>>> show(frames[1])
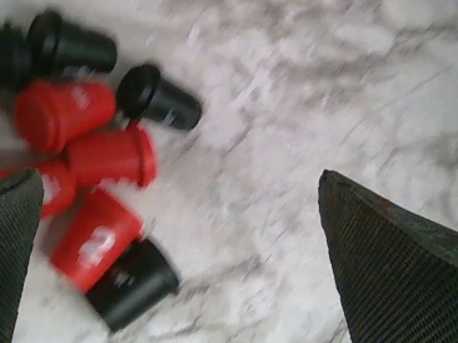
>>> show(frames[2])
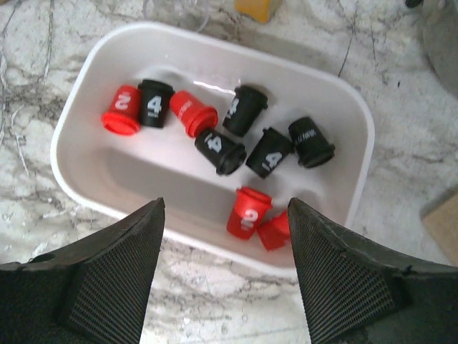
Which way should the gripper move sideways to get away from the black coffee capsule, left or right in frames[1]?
Right.
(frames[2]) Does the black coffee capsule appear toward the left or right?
Right.
